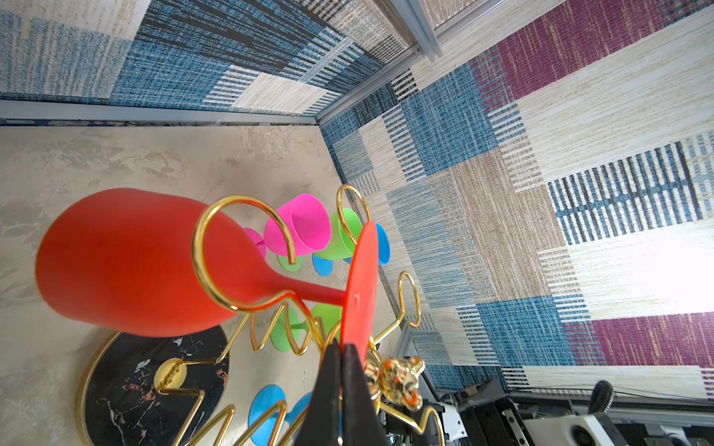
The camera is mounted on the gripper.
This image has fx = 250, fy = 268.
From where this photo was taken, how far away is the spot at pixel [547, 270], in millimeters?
It's about 661 mm away.
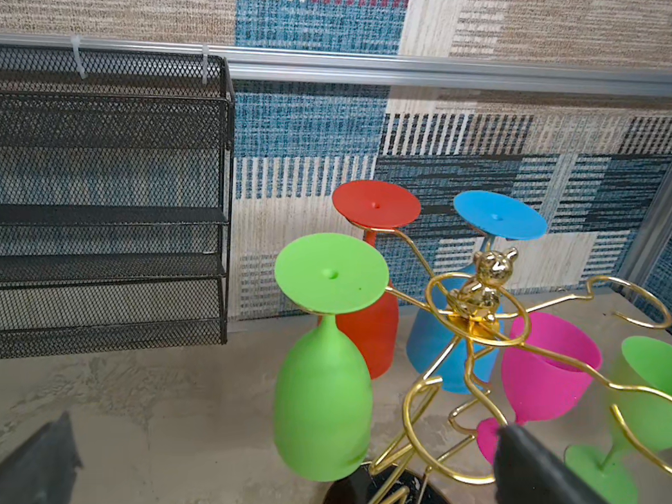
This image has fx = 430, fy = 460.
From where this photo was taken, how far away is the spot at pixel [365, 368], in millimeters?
It's about 346 mm away.
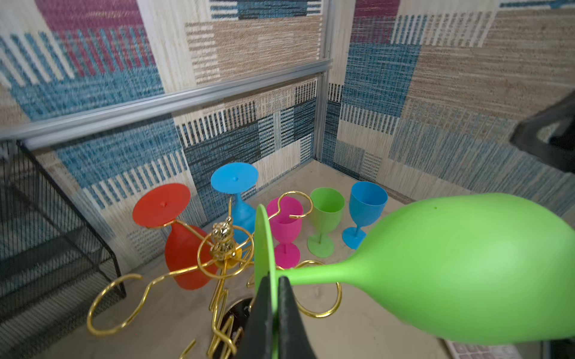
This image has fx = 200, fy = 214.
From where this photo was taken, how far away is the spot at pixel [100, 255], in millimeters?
It's about 445 mm away.
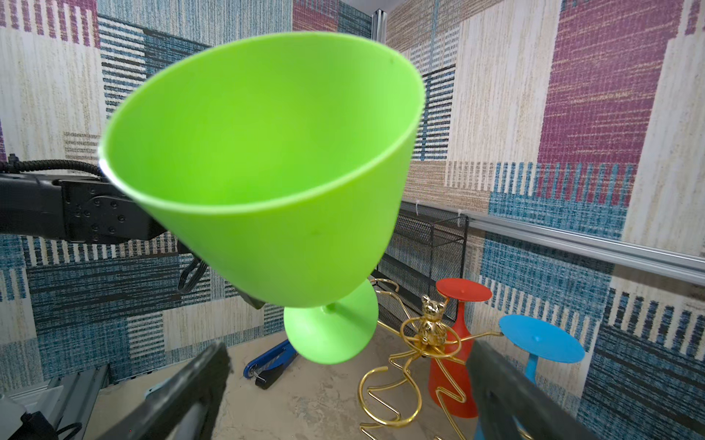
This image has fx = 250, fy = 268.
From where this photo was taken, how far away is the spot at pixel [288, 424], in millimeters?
It's about 482 mm away.
